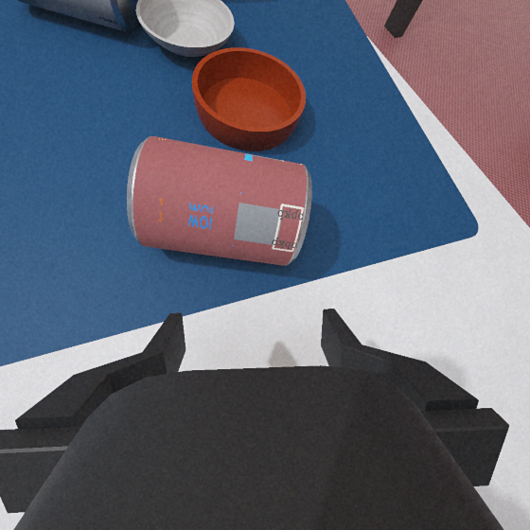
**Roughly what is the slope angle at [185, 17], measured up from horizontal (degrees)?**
~37°

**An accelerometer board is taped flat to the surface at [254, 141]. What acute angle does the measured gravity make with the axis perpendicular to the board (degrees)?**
~84°

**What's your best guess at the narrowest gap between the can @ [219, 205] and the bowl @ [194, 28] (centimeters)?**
~13.6 cm

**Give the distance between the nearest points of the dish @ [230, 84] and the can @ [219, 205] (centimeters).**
~4.6 cm

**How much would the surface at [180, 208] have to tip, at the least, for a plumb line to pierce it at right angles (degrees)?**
~42°

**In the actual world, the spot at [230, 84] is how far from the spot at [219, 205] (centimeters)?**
~19.8 cm

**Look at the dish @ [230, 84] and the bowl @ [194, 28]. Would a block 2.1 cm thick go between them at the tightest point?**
no

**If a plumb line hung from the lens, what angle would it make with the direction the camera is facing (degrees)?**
~23°

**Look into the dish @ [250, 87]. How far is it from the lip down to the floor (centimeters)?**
~2.5 cm

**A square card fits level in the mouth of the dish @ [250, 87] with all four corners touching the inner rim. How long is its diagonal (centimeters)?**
~9.7 cm

